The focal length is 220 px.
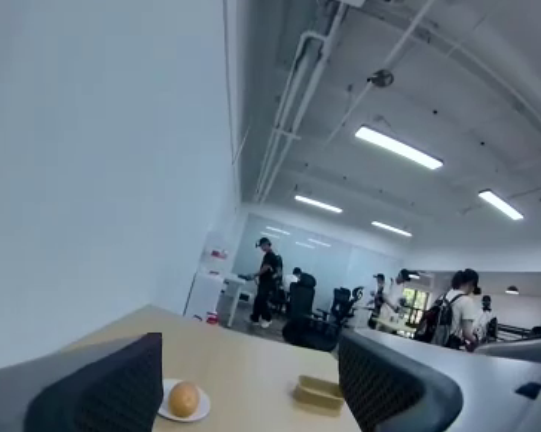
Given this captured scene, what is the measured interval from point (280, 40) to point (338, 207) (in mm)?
3509

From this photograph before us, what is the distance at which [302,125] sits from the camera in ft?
12.549

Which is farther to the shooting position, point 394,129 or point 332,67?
point 394,129

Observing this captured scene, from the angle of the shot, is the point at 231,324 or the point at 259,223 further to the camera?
the point at 259,223

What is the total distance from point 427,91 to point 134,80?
10.197 feet

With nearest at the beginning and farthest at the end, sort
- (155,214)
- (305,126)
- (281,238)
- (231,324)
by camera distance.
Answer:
1. (155,214)
2. (231,324)
3. (305,126)
4. (281,238)

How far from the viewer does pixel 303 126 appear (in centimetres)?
384.8

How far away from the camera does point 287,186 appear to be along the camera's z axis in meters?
4.826

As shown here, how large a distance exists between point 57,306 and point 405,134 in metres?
4.039

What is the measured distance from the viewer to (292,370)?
0.753 meters

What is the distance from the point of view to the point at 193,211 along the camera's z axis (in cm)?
143.5

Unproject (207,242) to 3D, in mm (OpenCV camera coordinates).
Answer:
(-629, 267, 2175)

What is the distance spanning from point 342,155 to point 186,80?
3987mm

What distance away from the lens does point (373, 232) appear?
191.99 inches

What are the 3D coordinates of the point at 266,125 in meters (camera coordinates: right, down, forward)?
(-0.048, -1.497, 3.581)

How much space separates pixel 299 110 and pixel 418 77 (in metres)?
1.494

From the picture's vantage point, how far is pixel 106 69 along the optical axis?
0.356 m

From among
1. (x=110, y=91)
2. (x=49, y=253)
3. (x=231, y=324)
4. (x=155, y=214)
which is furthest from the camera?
(x=231, y=324)

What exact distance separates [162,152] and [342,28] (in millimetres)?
2353

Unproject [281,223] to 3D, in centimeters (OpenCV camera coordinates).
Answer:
(23.4, 15.4, 465.9)

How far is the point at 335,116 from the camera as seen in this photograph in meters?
3.318

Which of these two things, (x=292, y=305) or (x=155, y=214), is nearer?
(x=155, y=214)

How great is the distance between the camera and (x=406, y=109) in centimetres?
267.1
